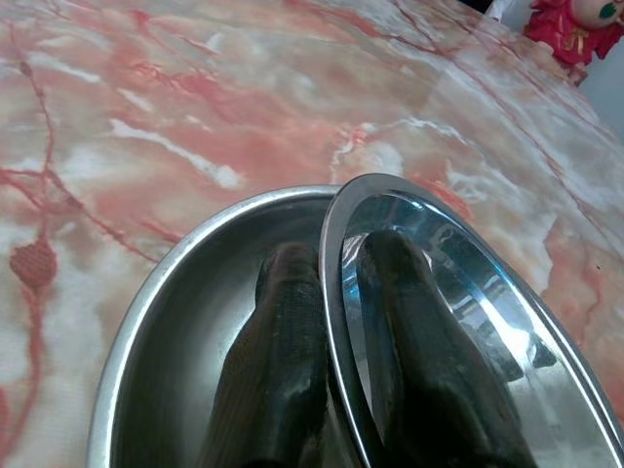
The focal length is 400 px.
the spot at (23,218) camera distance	155mm
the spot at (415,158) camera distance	296mm
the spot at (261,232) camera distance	165mm
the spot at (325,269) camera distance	85mm
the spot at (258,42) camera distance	323mm
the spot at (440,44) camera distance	513mm
